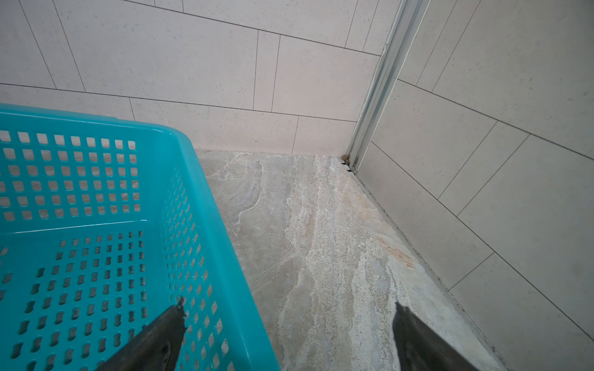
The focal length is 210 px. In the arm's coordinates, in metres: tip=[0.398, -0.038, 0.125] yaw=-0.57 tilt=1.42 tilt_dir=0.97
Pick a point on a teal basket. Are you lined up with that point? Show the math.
Teal basket: pixel (114, 238)
Where the gripper would land if it went straight down: below the image
Error right in the image ≈ -0.176 m
Error up in the image ≈ 0.107 m
Image right, in the arm's axes = (cos(yaw), sin(yaw)) = (cos(-0.57), sin(-0.57)) = (0.842, -0.540)
Image up, in the arm's axes = (-sin(yaw), cos(yaw)) = (0.540, 0.842)
Move = error right × image right + error up × image up = -0.176 × (0.842, -0.540) + 0.107 × (0.540, 0.842) = (-0.090, 0.185) m
Goal = tip + move = (0.398, -0.038) + (-0.090, 0.185) = (0.308, 0.147) m
Length of the move = √((-0.090)² + 0.185²) = 0.206 m
Lined up (within 0.02 m)? 0.206 ≥ 0.02, so no
